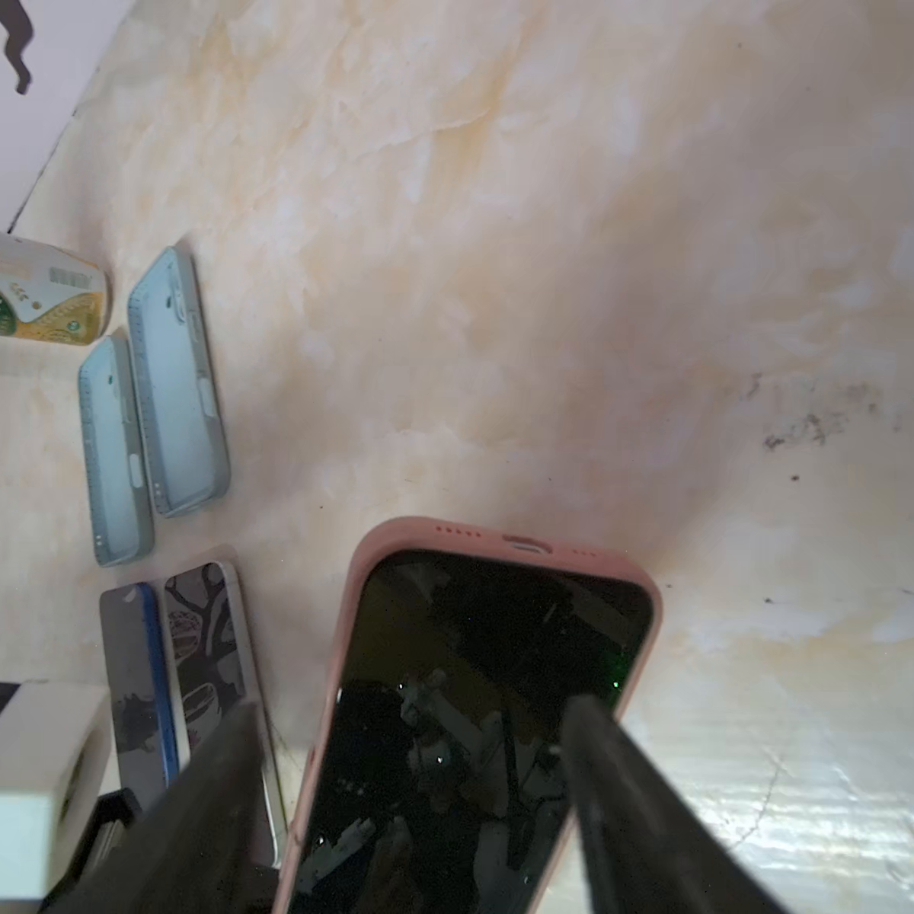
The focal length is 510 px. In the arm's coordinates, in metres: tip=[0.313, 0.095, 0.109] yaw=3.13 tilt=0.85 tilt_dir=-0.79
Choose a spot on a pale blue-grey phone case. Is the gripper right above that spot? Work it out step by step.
Pale blue-grey phone case: at (186, 455)
Spot straight below the gripper: (587, 619)
Offset right in the image ≈ -0.242 m
Offset up in the image ≈ 0.058 m
Image right, in the arm's axes = (cos(yaw), sin(yaw)) = (cos(3.13), sin(3.13)) = (-1.000, 0.012)
Image up, in the arm's axes = (-sin(yaw), cos(yaw)) = (-0.012, -1.000)
Move = offset right × image right + offset up × image up = -0.242 × (-1.000, 0.012) + 0.058 × (-0.012, -1.000) = (0.241, -0.061) m
New position = tip + move = (0.313, 0.095) + (0.241, -0.061) = (0.554, 0.034) m
Length of the move = √(0.241² + (-0.061)²) = 0.249 m
Lined up (within 0.02 m)? 0.249 ≥ 0.02, so no
